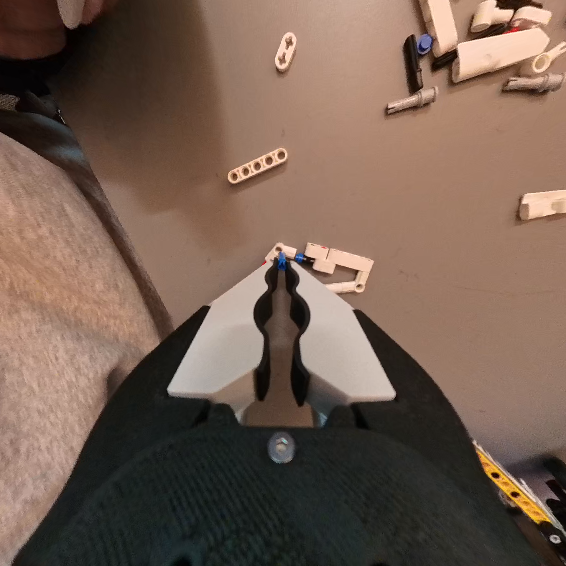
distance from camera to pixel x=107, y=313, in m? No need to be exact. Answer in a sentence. As far as I can tell, pixel x=107, y=313 is 0.17 metres from the camera.
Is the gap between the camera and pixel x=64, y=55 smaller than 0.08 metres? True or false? false
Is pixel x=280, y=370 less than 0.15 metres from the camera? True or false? false
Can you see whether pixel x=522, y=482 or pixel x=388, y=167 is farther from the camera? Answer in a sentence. Of pixel x=522, y=482 and pixel x=388, y=167, the one farther from the camera is pixel x=522, y=482.
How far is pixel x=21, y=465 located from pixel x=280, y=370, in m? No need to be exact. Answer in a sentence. As the crow flies, pixel x=21, y=465 to pixel x=280, y=370 is 0.16 metres.
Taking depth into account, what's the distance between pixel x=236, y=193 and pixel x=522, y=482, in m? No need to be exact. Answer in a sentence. The 3D distance between pixel x=236, y=193 and pixel x=522, y=482 comes to 0.30 metres.
